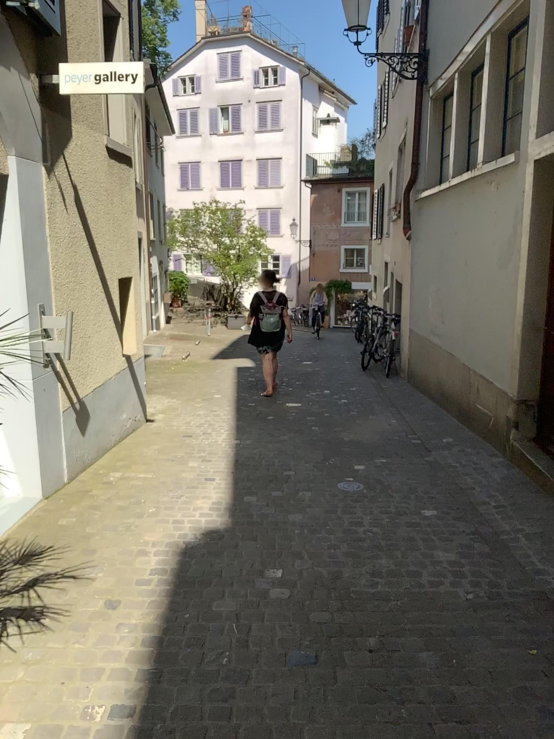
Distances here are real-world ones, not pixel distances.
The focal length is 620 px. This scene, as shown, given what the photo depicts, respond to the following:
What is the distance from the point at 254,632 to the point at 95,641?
649mm

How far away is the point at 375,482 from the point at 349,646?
209cm

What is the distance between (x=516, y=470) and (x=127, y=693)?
11.2 feet

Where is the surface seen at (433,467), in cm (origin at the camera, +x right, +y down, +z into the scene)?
(121, 78, 483)

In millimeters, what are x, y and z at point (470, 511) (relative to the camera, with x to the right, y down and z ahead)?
(1228, 917, 3947)

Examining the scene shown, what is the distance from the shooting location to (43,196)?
3.92 m

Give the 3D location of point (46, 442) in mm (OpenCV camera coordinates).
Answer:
(-1547, 496, 4121)

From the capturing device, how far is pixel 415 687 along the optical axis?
2.27 m

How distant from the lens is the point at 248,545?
11.3 ft

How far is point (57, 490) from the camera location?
430 centimetres

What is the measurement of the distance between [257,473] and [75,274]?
2009mm

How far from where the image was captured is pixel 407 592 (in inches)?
116

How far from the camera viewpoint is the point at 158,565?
125 inches

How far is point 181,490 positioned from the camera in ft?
14.2

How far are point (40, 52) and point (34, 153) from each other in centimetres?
75

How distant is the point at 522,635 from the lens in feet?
8.54

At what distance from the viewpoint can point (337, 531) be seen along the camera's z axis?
12.0 feet

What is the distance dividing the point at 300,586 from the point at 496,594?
93cm

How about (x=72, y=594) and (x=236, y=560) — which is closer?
(x=72, y=594)
